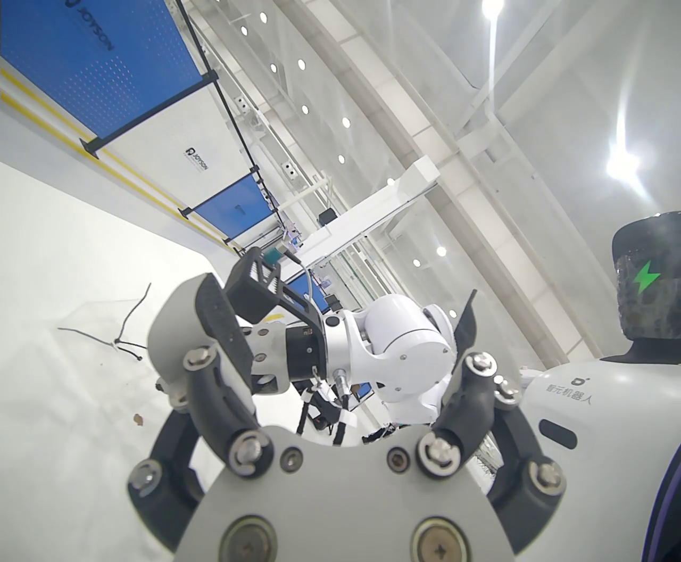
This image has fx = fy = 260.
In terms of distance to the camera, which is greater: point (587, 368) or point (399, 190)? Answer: point (399, 190)
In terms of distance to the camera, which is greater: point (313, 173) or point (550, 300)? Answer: point (313, 173)
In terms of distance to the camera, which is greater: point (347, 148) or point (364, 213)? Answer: point (347, 148)
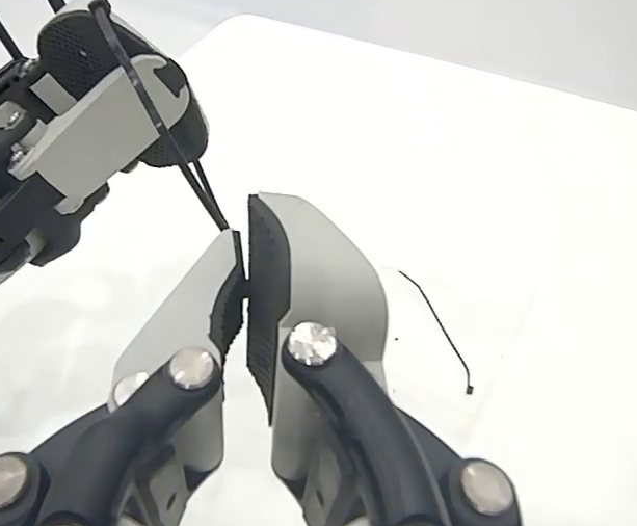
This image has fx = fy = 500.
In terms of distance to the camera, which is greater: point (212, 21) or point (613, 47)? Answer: point (212, 21)
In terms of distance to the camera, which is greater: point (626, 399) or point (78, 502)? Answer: point (626, 399)
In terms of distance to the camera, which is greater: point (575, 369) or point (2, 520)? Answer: point (575, 369)
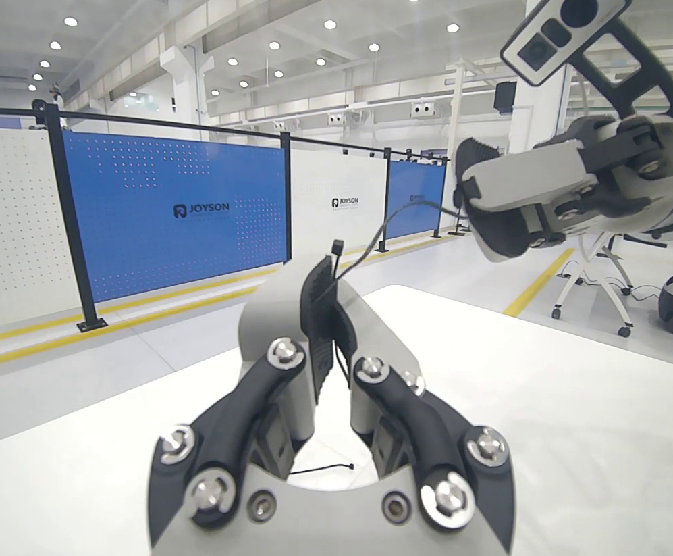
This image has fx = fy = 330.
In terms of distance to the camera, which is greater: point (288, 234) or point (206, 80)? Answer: point (206, 80)
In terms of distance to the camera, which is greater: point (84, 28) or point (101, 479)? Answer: point (84, 28)
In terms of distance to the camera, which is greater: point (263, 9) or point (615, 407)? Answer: point (263, 9)
